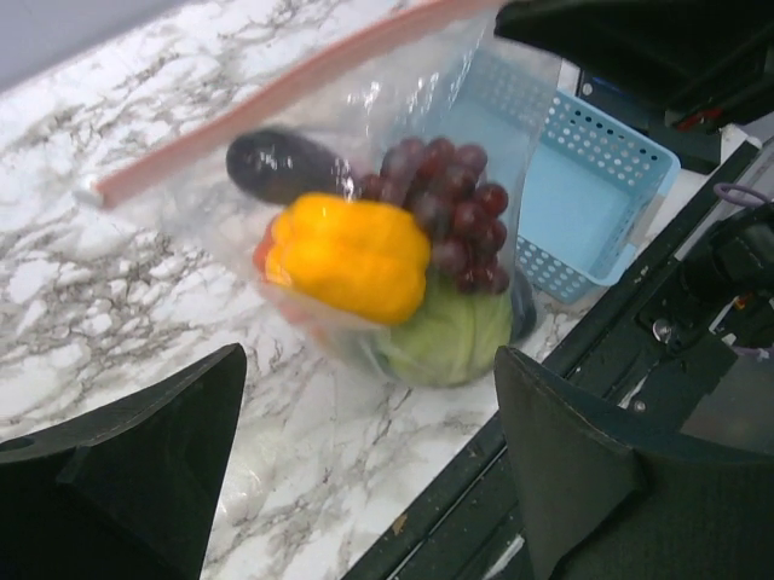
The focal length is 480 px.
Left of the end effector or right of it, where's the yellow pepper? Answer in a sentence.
It's left for the yellow pepper.
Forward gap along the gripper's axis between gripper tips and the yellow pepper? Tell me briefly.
9cm from the fingertips.
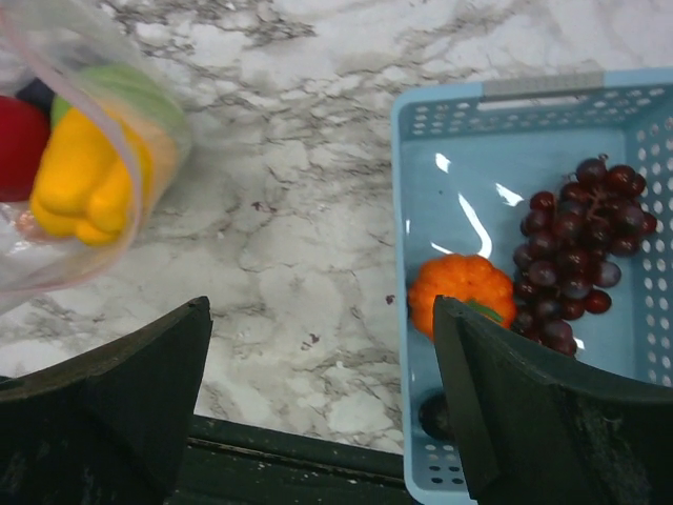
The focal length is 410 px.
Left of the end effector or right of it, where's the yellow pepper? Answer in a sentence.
It's left for the yellow pepper.
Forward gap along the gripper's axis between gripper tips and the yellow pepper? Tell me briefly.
9cm from the fingertips.
